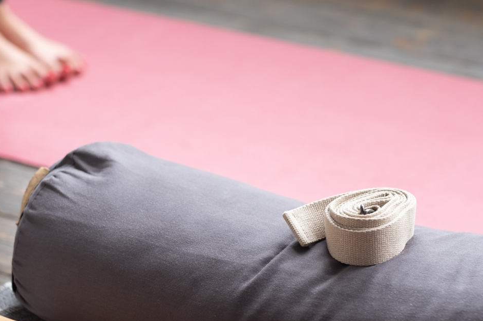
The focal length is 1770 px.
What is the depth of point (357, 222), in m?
1.62
